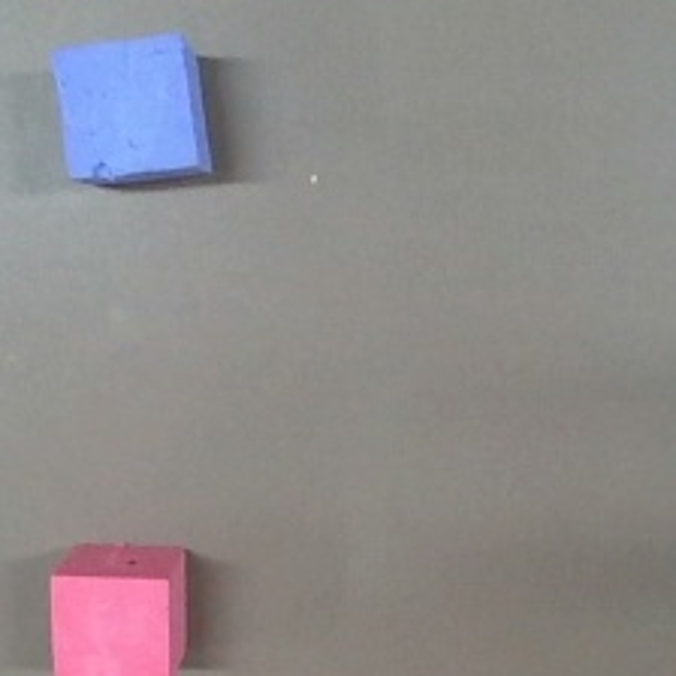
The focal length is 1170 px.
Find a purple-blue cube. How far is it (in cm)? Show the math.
Location: (128, 92)
Endpoints: (63, 119), (201, 102)
Size in the image = √((201 − 63)² + (119 − 102)²) = 139 px
Actual size ≈ 6.4 cm
Distance from the camera = focal length × actual size ÷ size in the image = 1170 × 6.4 ÷ 139 = 53.9 cm
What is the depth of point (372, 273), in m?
0.602
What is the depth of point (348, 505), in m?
0.628
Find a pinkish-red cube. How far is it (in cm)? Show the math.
Location: (116, 593)
Endpoints: (52, 617), (185, 617)
Size in the image = 185 − 52 = 133 px
Actual size ≈ 6.6 cm
Distance from the camera = focal length × actual size ÷ size in the image = 1170 × 6.6 ÷ 133 = 58.1 cm
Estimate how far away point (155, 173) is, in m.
0.555
